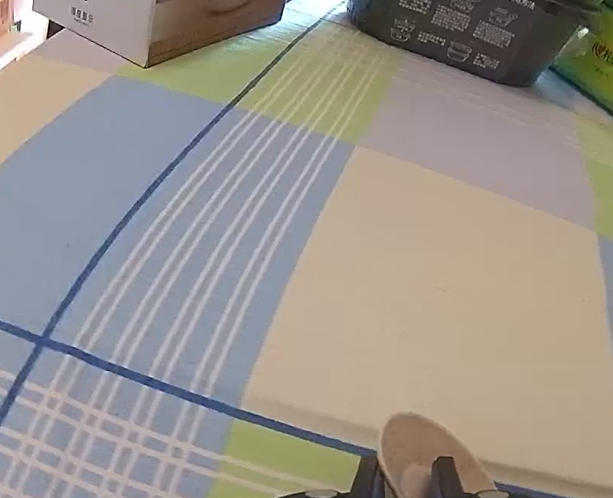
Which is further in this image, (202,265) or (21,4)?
(21,4)

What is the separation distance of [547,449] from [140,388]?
143mm

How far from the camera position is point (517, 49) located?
38.7 centimetres

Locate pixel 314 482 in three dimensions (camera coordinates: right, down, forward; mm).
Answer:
(1, 69, 160)

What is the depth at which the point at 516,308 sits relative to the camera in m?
0.23

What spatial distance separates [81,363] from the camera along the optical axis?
17.4 cm

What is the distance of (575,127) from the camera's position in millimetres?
399

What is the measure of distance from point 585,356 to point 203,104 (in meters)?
0.23

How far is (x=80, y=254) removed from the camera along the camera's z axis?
0.678ft

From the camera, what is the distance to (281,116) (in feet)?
1.00

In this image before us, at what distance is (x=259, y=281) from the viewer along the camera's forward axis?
215 millimetres

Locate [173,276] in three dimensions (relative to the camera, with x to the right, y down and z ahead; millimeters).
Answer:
(-50, 9, 208)

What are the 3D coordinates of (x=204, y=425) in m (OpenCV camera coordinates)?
(-0.032, 0.053, 0.168)

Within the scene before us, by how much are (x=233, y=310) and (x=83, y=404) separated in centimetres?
6.3

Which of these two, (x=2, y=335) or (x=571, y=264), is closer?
(x=2, y=335)

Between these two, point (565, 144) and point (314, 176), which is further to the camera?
point (565, 144)

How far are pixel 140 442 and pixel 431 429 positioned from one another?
8.6 centimetres

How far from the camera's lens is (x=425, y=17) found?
1.280 feet

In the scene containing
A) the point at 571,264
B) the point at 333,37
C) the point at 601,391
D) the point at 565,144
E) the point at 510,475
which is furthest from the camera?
the point at 333,37

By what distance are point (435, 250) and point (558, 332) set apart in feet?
0.22

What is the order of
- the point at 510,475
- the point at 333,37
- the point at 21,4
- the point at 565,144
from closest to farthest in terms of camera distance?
1. the point at 510,475
2. the point at 565,144
3. the point at 333,37
4. the point at 21,4

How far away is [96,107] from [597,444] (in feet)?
0.92

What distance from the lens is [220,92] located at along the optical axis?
1.015 feet
